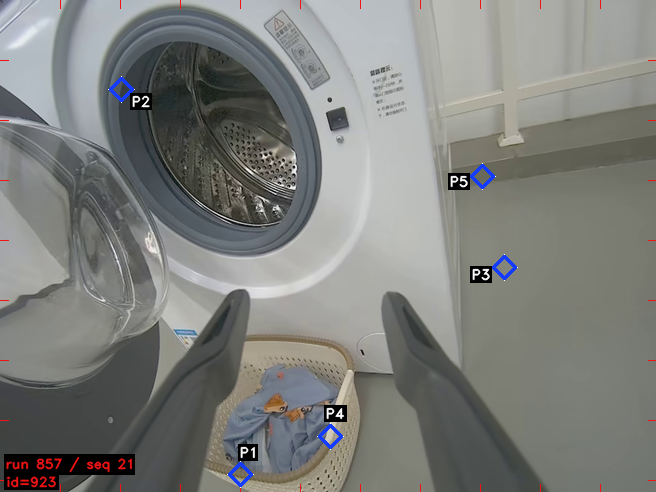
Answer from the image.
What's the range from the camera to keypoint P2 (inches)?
About 16.5 inches
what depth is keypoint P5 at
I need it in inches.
About 41.1 inches
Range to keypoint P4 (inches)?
About 15.5 inches
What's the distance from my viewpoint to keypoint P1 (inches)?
About 16.2 inches
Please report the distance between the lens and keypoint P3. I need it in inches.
About 29.5 inches
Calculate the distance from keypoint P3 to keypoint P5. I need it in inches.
About 15.7 inches
